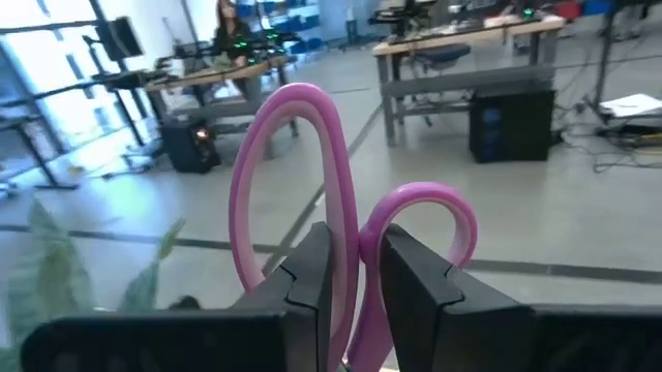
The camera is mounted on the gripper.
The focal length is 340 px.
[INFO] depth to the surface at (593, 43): 158.8 inches
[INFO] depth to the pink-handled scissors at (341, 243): 4.0 inches
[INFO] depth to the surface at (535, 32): 88.7 inches
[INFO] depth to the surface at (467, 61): 115.2 inches
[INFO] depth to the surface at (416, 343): 2.9 inches
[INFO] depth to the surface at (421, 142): 114.2 inches
